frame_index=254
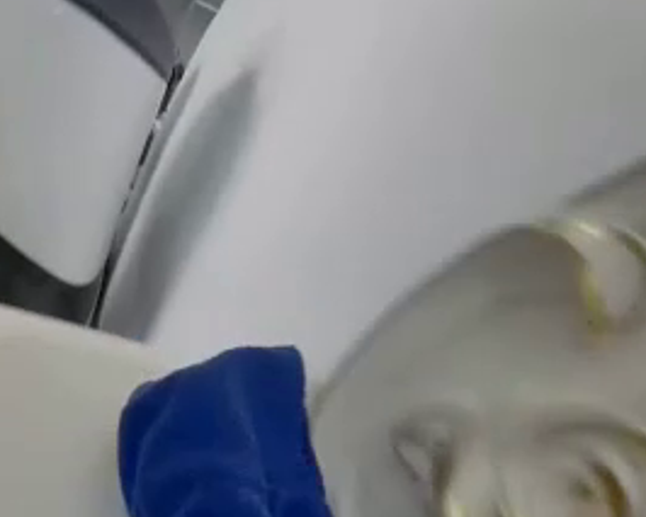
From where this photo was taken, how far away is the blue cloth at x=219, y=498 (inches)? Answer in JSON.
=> {"estimate_in": 3.1}
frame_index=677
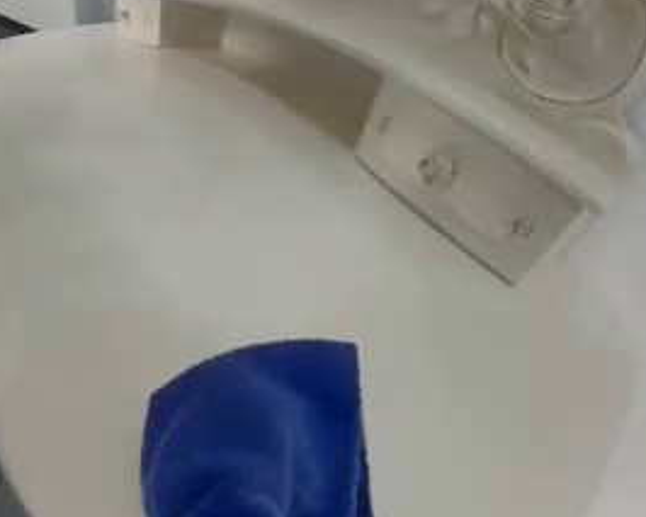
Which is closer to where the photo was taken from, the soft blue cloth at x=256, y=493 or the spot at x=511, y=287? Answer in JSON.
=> {"estimate": "soft blue cloth at x=256, y=493"}
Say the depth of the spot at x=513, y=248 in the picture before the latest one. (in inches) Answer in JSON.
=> {"estimate_in": 4.2}
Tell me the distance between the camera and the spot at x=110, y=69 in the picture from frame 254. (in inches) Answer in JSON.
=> {"estimate_in": 13.3}
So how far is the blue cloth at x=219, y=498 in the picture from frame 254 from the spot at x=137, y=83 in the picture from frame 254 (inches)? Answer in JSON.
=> {"estimate_in": 16.8}
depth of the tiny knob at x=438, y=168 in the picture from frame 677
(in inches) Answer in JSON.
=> {"estimate_in": 11.3}
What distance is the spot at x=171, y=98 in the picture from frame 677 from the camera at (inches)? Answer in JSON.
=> {"estimate_in": 14.8}
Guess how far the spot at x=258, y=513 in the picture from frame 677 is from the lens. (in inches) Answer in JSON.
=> {"estimate_in": 3.1}
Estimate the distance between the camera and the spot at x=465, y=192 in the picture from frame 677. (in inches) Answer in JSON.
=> {"estimate_in": 10.9}
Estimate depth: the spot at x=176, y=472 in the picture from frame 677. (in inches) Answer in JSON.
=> {"estimate_in": 3.2}
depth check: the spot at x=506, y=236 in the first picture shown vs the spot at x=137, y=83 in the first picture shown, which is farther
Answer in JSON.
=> {"estimate": "spot at x=137, y=83 in the first picture shown"}
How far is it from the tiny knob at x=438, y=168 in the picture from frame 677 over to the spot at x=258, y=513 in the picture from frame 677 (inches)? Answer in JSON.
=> {"estimate_in": 10.4}
